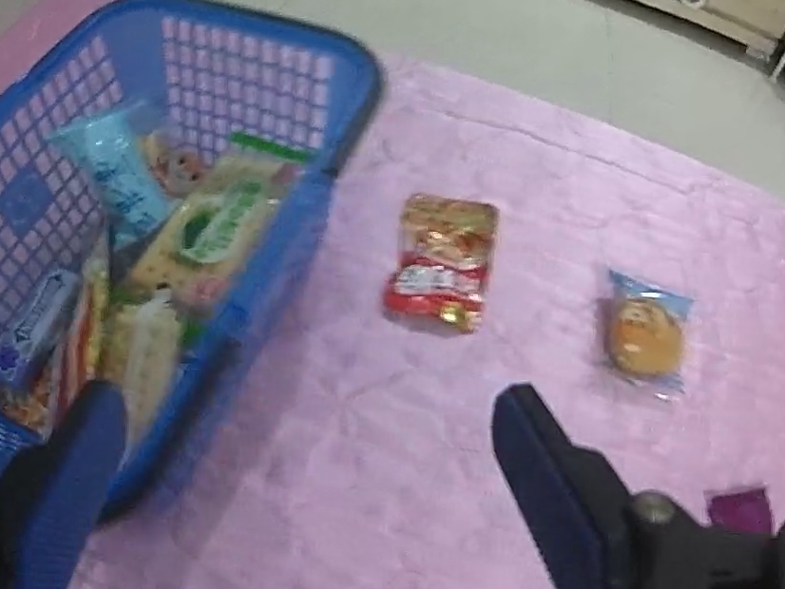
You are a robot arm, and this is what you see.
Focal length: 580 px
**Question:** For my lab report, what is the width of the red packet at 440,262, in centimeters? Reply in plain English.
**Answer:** Side to side, the width of the red packet at 440,262 is about 5.8 cm.

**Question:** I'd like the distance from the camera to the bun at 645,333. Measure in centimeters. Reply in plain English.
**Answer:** The z-distance from the camera to the bun at 645,333 is 30.2 cm.

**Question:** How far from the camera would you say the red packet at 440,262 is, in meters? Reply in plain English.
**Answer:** The estimated depth of the red packet at 440,262 from the camera is 0.350 m.

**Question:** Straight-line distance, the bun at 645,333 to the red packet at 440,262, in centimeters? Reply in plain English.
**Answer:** The red packet at 440,262 lies at a distance from the bun at 645,333 of about 13.6 cm.

